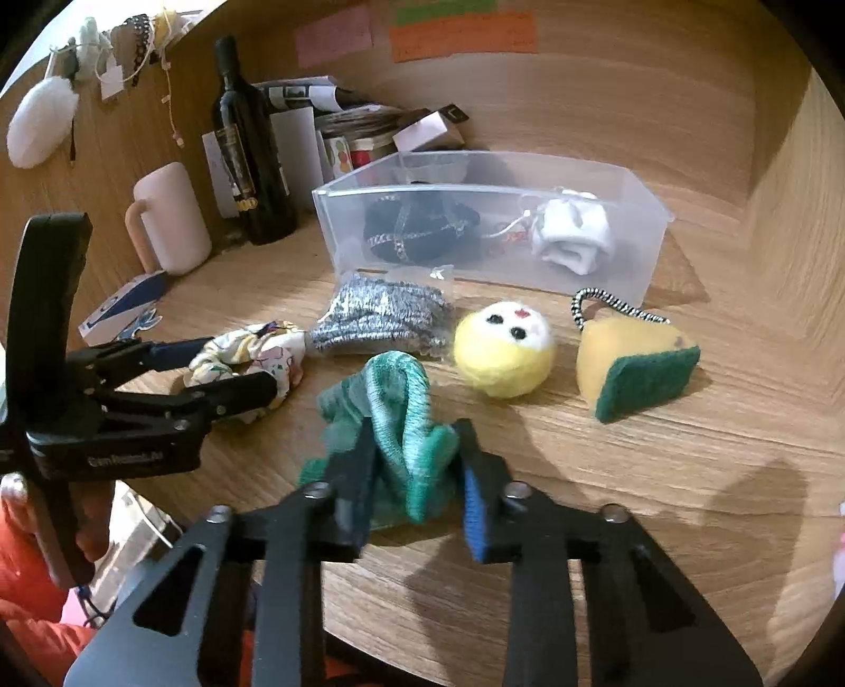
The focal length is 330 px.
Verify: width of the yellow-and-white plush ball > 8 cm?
No.

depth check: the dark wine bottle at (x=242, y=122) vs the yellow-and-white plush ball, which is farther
The dark wine bottle.

